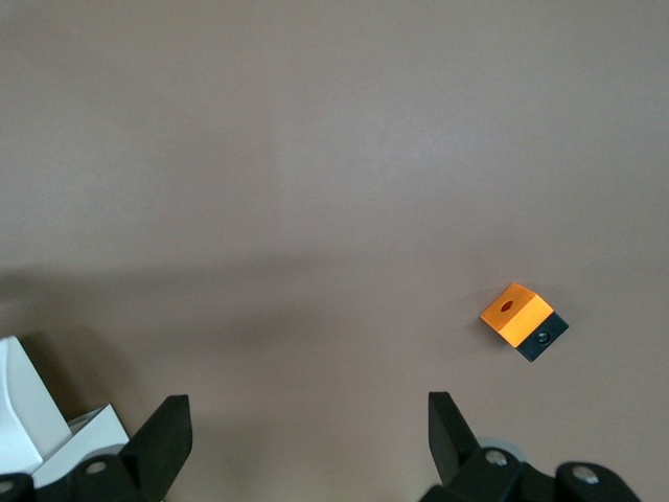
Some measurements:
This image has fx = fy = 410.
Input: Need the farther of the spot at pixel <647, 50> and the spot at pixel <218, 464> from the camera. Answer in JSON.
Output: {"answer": "spot at pixel <218, 464>"}
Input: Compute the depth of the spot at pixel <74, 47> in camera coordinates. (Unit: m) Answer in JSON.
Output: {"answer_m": 0.550}
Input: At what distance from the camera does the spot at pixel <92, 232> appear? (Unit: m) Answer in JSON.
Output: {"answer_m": 0.589}
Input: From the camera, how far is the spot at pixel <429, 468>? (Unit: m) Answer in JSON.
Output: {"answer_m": 0.645}
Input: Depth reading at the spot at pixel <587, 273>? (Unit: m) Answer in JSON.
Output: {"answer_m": 0.591}
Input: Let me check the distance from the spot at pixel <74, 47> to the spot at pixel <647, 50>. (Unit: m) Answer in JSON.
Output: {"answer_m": 0.779}
